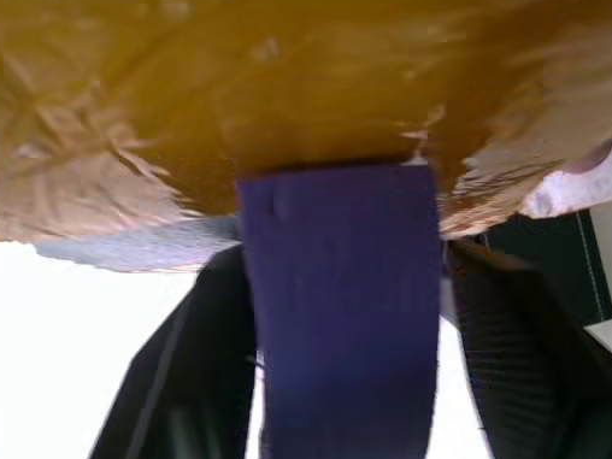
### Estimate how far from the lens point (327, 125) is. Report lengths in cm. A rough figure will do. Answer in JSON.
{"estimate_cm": 6}

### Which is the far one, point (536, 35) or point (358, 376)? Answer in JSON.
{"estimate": "point (358, 376)"}

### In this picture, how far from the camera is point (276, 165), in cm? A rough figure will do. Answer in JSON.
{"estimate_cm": 7}

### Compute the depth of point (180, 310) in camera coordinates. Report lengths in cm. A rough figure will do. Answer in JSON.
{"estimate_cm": 8}

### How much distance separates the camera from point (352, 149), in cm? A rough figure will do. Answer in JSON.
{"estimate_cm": 6}

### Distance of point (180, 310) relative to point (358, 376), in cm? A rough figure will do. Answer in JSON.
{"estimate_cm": 3}

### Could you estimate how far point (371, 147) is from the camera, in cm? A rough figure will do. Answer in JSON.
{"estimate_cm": 6}

